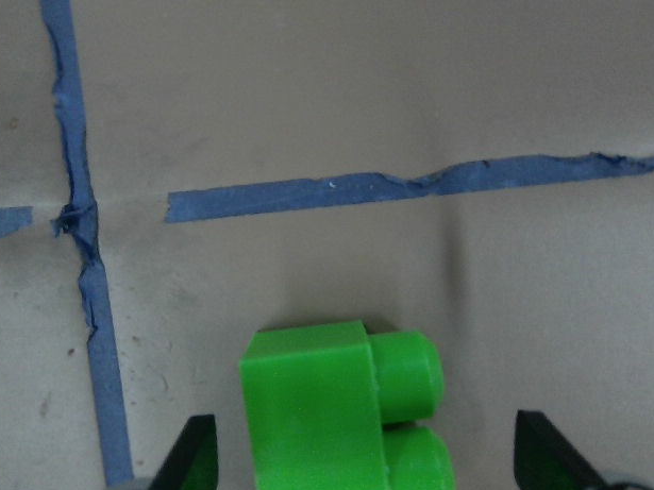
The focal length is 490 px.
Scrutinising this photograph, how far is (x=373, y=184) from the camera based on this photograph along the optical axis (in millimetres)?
165

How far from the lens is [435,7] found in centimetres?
16.0

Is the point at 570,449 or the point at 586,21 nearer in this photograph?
the point at 570,449

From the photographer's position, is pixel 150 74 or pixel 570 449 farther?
pixel 150 74

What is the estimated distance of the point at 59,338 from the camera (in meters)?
0.170

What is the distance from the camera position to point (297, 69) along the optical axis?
16.2 centimetres

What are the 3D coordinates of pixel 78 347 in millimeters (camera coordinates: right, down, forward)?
(-86, 35, 170)

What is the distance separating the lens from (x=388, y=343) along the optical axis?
0.479 feet

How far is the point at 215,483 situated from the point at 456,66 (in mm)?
150

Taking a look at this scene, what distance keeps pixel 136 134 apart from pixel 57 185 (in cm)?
3.2

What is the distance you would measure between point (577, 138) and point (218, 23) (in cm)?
12.4

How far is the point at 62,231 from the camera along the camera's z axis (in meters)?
0.167

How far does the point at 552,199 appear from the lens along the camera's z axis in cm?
16.4

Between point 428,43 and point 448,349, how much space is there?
0.102 meters

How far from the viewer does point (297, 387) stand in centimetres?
13.6

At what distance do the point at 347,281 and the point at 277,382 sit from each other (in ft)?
0.148

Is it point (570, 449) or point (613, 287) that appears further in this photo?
point (613, 287)

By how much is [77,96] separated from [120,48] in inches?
0.85

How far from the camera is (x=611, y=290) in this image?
166mm

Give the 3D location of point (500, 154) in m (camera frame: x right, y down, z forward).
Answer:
(0.057, -0.030, 0.163)

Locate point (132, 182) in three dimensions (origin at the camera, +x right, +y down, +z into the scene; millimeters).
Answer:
(-65, -21, 166)
